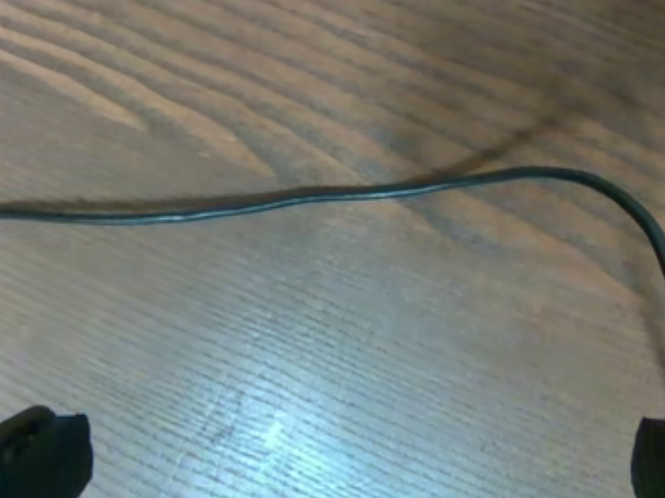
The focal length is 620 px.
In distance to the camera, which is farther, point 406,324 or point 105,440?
point 105,440

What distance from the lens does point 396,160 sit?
24.8 centimetres

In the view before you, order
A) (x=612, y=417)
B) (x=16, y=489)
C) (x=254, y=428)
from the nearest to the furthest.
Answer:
(x=16, y=489), (x=612, y=417), (x=254, y=428)

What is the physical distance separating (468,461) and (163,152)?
7.02 inches

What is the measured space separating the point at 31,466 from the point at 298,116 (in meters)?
0.19

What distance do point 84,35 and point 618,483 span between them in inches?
11.34

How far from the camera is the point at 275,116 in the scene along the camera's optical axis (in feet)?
0.84

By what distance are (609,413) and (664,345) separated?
0.03m

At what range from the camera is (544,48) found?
0.781 feet

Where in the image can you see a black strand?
(324, 195)

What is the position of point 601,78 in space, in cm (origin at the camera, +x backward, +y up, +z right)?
(-23.5, 6.7, 10.6)

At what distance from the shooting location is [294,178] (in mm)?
254

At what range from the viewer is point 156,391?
26.4 cm

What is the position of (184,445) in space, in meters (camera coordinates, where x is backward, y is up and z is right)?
(-0.263, -0.082, -0.061)

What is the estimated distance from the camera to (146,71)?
0.866 feet

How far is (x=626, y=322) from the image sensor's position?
9.23 inches

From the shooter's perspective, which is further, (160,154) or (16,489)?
(160,154)

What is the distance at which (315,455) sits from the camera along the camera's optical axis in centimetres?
25.4
